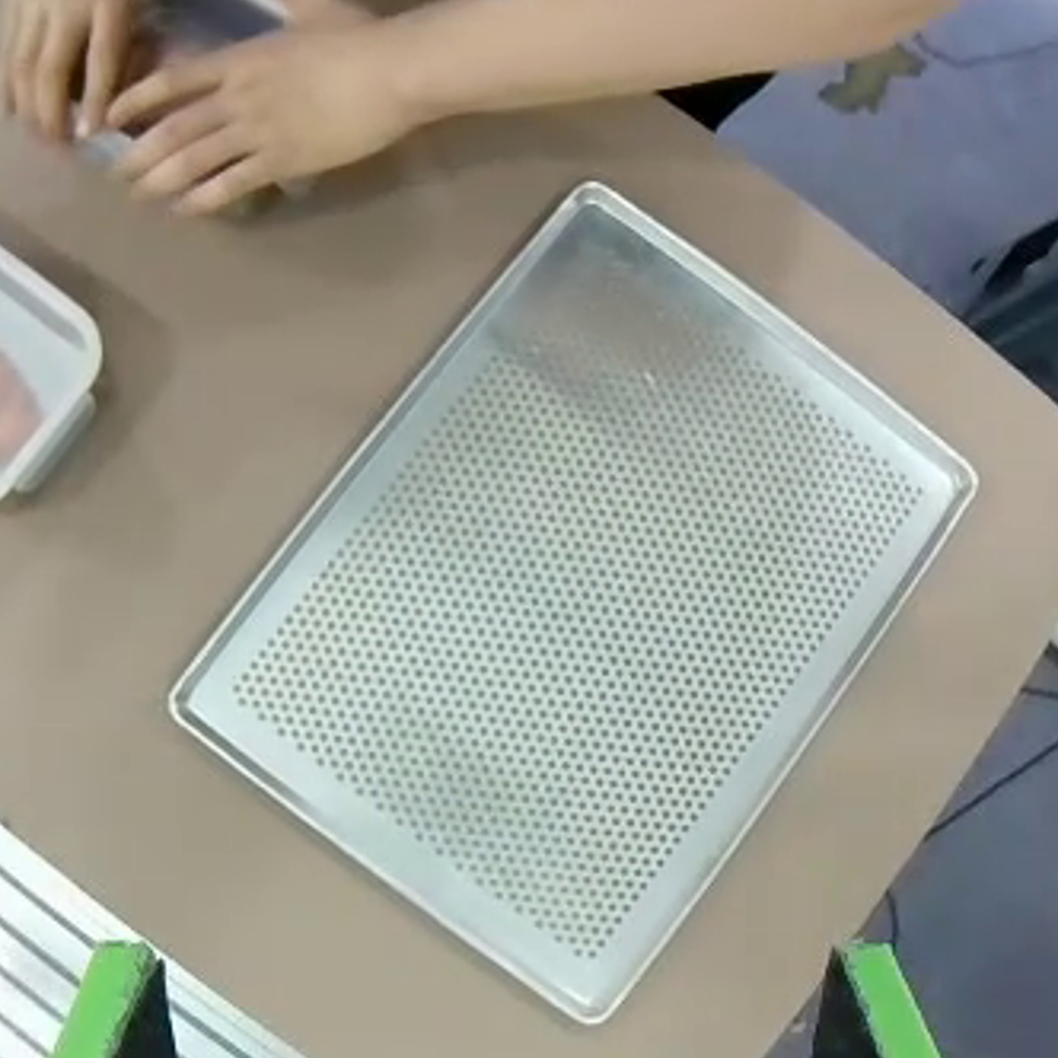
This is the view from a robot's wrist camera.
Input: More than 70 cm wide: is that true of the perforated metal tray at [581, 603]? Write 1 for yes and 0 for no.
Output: 0
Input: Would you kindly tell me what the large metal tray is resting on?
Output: The metal tray is resting on a brownish tabletop.
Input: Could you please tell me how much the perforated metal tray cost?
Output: Sorry, the photo can't tell.
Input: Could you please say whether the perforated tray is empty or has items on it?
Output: The perforated tray is empty.
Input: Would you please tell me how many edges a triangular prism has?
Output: A triangular prism has nine edges.
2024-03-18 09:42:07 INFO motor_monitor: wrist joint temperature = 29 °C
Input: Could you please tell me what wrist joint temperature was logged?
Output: The logged wrist joint temperature was 29 °C.
